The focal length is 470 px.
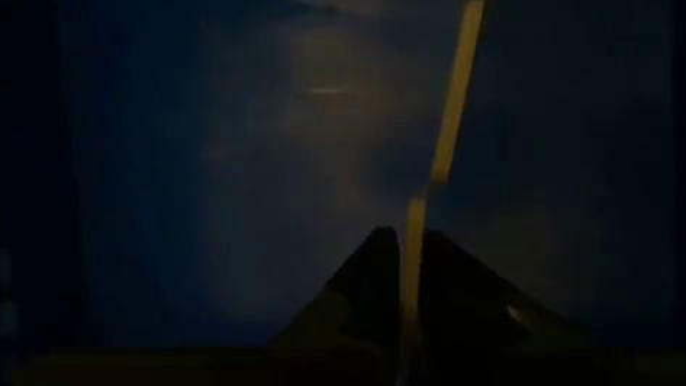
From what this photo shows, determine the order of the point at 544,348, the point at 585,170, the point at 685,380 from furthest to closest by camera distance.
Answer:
the point at 585,170, the point at 544,348, the point at 685,380

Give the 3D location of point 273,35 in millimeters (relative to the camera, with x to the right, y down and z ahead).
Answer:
(-20, -46, 135)

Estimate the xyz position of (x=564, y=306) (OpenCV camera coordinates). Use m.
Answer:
(0.057, 0.029, 0.119)

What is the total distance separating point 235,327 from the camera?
0.145 metres

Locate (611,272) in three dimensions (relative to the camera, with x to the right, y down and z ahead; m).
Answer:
(0.069, 0.020, 0.116)

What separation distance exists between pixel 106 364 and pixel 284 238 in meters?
0.104

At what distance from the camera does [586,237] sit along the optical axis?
117 mm

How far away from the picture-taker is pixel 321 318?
66 millimetres

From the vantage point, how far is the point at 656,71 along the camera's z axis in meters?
0.111

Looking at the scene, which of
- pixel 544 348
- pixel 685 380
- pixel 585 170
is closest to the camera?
pixel 685 380

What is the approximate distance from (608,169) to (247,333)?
11.2 centimetres

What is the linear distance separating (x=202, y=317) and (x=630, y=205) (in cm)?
12.6

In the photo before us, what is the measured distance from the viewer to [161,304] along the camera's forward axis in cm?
15.0

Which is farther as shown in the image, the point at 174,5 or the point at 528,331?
the point at 174,5

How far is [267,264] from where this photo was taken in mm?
141

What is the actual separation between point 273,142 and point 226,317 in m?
0.055

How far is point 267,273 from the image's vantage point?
0.142m

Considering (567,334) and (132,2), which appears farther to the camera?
(132,2)

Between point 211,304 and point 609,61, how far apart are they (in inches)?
5.21

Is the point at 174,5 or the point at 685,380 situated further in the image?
the point at 174,5

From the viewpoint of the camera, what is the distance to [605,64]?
4.47 inches

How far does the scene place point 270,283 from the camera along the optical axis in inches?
5.57
